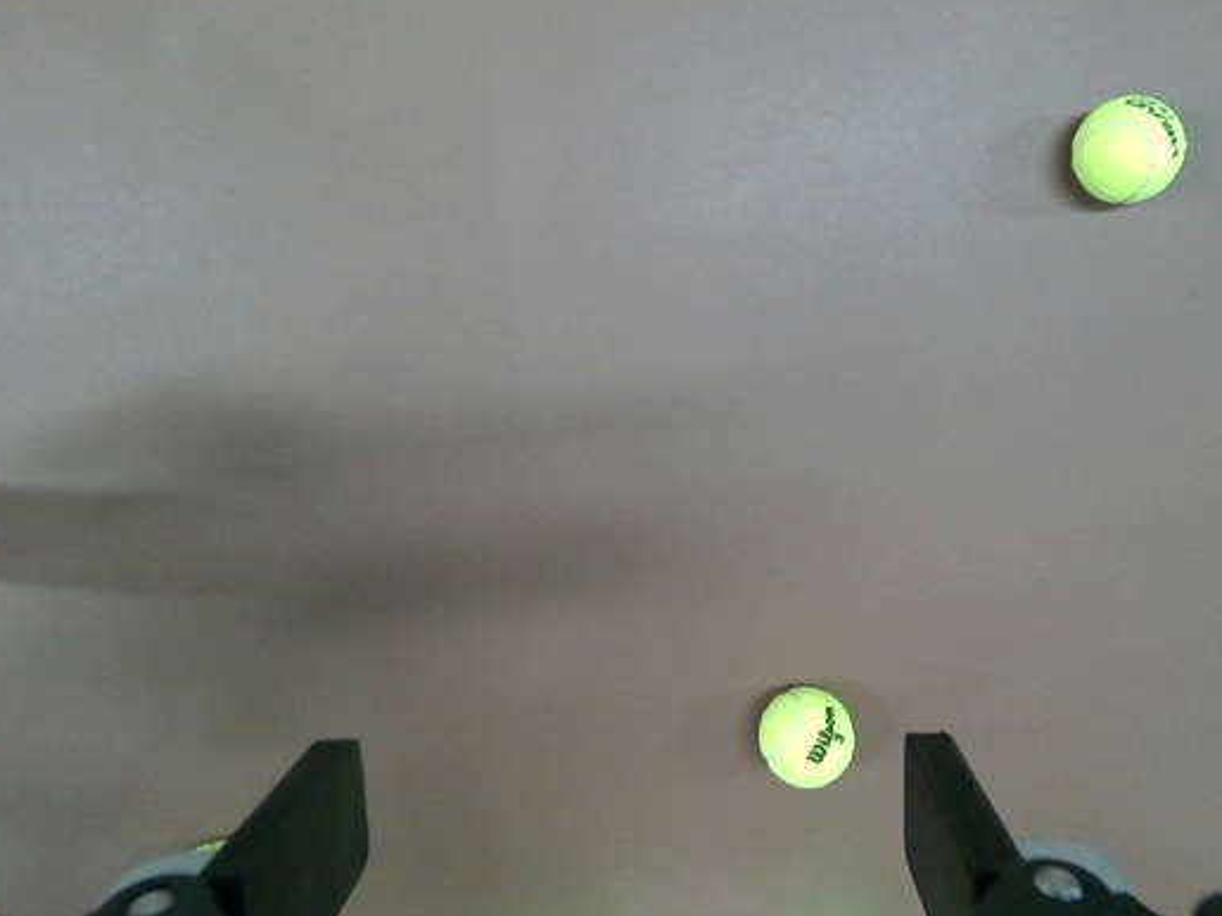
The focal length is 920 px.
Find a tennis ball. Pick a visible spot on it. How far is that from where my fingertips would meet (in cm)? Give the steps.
Where the fingertips would meet: at (635, 748), depth ≈ 16.4 cm
Tennis ball: at (1130, 138), depth ≈ 56.6 cm
Ahead = object depth - fingertip depth = 56.6 - 16.4 = 40.2 cm
Right of the fingertips ≈ 28.1 cm
Down from the fingertips ≈ -23.1 cm
Distance = sqrt(ahead^2 + right^2 + down^2) = sqrt(40.2^2 + 28.1^2 + (-23.1)^2) = 54.2 cm
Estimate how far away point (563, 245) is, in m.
0.641
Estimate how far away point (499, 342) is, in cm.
65.4
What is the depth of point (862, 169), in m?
0.629
